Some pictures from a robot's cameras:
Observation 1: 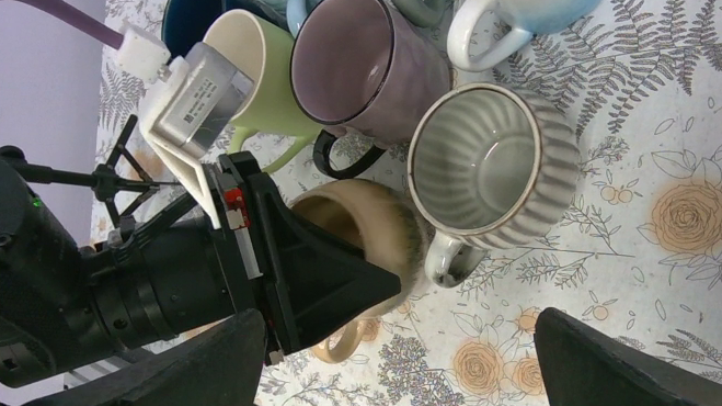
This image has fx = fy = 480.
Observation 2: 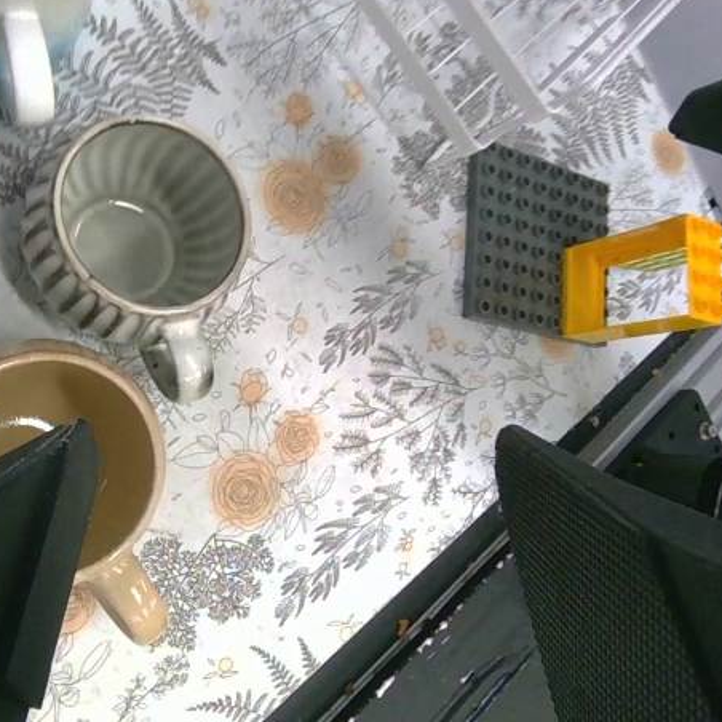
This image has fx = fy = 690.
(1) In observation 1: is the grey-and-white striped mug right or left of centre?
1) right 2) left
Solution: 1
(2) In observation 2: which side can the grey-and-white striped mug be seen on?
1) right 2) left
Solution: 2
